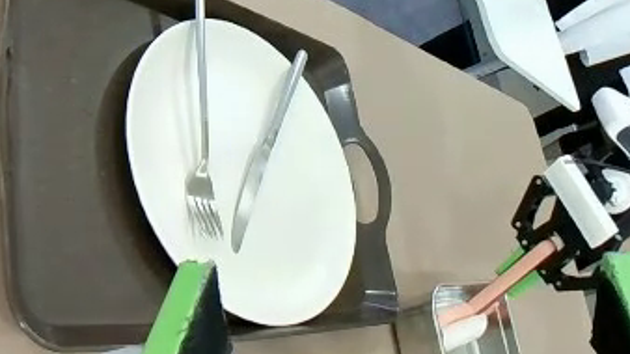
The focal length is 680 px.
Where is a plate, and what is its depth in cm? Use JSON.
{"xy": [282, 190], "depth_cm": 56.3}
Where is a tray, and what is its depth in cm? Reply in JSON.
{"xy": [58, 135], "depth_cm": 40.1}
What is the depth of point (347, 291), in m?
0.597
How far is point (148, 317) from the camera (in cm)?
40.6
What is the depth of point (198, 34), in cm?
51.7
